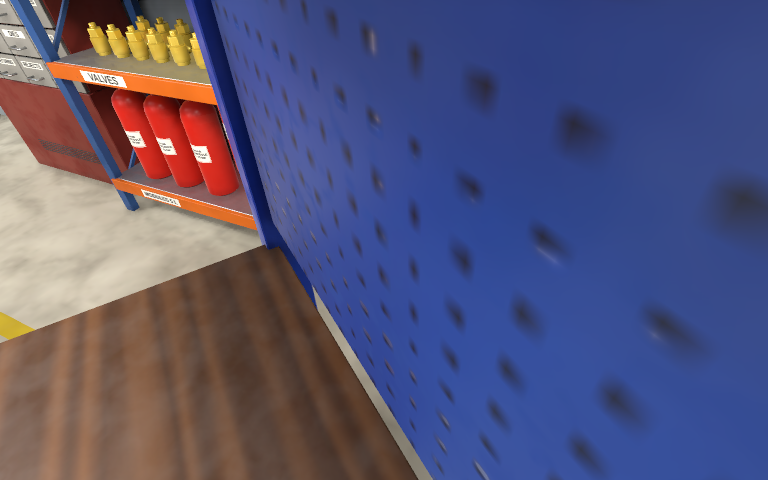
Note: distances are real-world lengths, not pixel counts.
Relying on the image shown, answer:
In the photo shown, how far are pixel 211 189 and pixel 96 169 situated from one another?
1.00m

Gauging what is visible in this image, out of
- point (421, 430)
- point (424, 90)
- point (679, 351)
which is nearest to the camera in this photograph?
point (679, 351)

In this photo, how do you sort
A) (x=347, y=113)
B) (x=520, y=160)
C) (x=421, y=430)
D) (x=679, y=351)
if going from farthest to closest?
(x=421, y=430), (x=347, y=113), (x=520, y=160), (x=679, y=351)

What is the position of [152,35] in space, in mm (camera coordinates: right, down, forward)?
(-854, -755, 1506)

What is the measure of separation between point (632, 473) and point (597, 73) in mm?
127

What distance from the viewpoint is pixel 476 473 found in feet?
0.86

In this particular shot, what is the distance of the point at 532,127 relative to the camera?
0.391 ft

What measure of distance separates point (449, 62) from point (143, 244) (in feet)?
6.98

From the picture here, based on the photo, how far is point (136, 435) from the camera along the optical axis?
0.46m

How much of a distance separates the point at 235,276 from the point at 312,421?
0.28 meters

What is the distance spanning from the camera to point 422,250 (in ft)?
0.70

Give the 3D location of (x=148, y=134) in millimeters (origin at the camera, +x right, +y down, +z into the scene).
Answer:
(-1062, -476, 1840)

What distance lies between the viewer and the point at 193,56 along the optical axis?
162.1cm

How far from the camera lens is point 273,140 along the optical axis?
0.43 metres

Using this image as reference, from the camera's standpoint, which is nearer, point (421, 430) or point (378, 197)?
point (378, 197)

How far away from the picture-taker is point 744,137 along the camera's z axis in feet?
0.25

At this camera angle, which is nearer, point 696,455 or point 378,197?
point 696,455

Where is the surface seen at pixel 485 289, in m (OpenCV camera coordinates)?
(0.043, 0.021, 0.173)

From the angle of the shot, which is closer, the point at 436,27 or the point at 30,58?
the point at 436,27

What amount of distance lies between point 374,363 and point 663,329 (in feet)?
1.05

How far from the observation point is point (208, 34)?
47.3 centimetres

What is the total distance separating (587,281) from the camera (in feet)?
0.40

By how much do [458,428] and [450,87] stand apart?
212 millimetres
